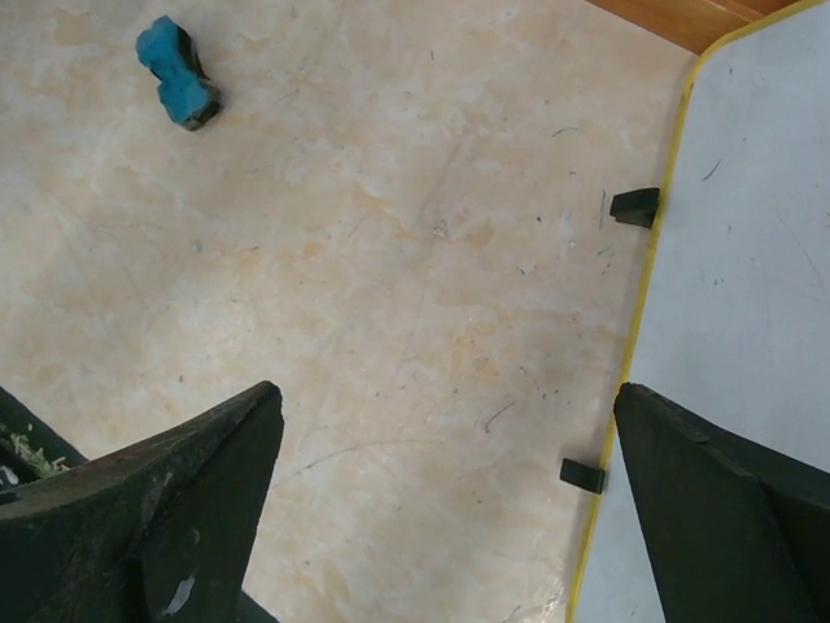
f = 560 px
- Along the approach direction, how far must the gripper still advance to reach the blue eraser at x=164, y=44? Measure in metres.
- The blue eraser at x=164, y=44 is 0.301 metres ahead.
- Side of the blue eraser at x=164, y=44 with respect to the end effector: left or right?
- Looks like left.
